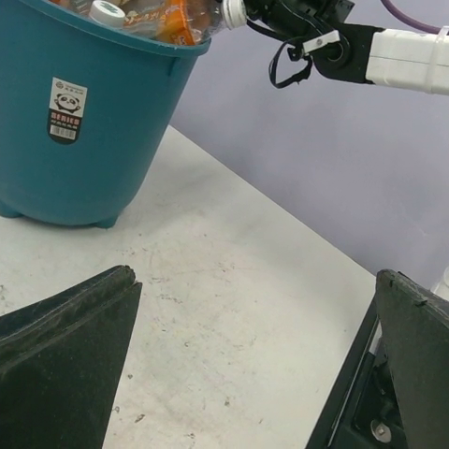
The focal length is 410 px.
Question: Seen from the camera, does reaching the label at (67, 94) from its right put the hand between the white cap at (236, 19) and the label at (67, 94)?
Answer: yes

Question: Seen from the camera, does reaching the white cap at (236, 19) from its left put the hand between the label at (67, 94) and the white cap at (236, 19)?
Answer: yes

